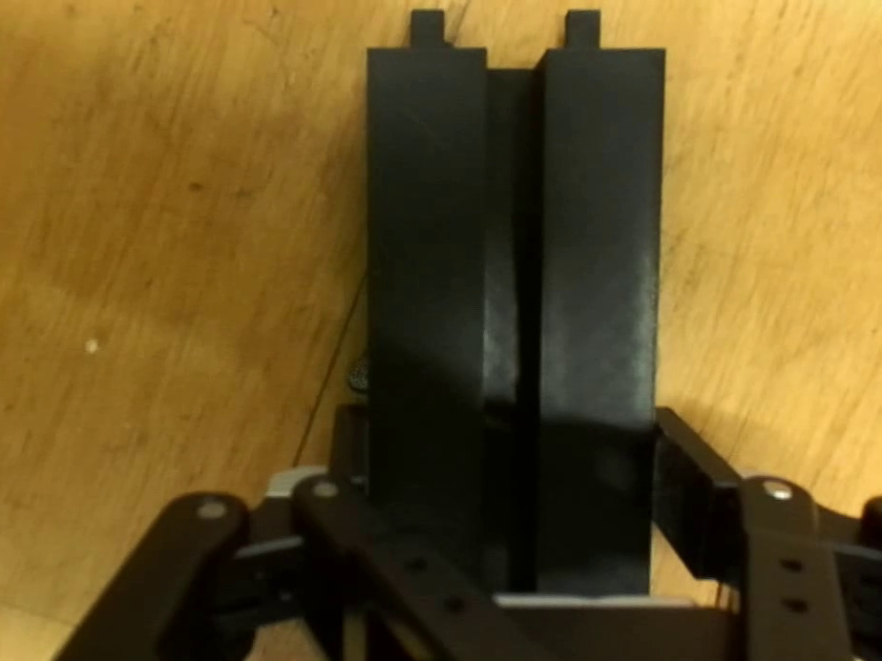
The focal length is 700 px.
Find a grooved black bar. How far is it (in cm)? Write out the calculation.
Location: (604, 84)
Endpoints: (541, 321), (656, 322)
Size in the image = sqrt((656 - 541)**2 + (322 - 321)**2) = 115 px
True size ~ 2.5 cm
Depth = focal length * true size / size in the image = 700 * 2.5 / 115 = 15.2 cm
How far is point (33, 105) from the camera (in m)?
0.160
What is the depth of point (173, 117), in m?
0.162
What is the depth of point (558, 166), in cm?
15.0
